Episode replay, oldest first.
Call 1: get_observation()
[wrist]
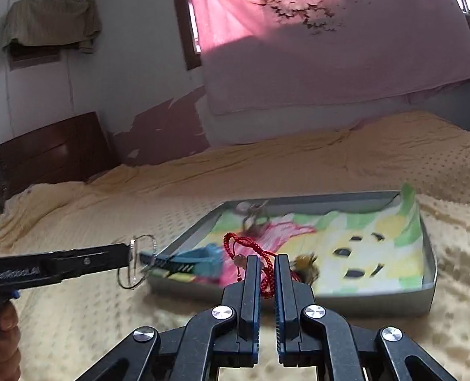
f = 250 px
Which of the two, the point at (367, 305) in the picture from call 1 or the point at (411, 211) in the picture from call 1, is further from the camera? the point at (411, 211) in the picture from call 1
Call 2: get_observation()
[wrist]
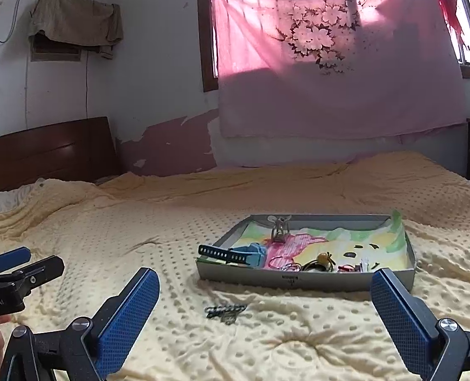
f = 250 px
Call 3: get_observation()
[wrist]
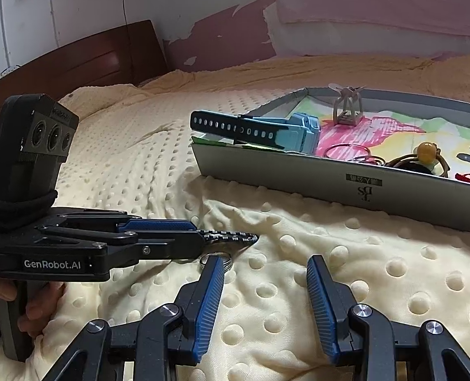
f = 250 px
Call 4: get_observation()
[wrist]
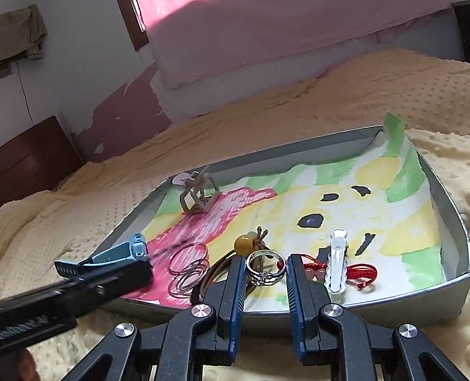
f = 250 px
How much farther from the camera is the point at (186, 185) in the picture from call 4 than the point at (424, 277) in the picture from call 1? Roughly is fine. 129 millimetres
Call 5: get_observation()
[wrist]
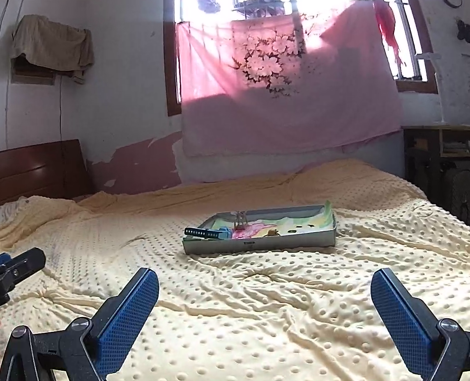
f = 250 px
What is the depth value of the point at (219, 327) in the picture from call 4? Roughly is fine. 74 millimetres
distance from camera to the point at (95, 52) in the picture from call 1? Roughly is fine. 1501 millimetres
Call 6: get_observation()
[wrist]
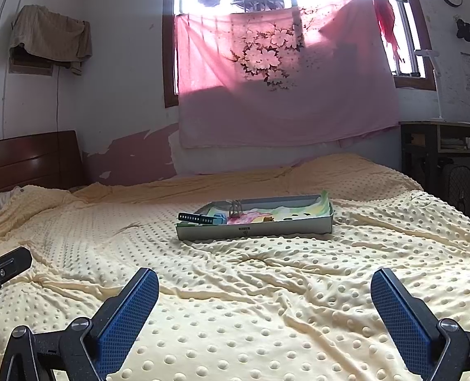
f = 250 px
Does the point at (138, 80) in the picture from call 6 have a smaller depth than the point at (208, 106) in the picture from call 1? no
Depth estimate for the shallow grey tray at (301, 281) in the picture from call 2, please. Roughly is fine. 332 millimetres
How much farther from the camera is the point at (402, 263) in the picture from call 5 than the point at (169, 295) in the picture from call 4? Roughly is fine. 166 millimetres
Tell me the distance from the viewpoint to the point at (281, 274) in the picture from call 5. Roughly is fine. 408 millimetres
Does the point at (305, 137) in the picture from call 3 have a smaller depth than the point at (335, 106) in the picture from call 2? yes
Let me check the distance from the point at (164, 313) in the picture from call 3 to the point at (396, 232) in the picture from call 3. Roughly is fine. 119 millimetres
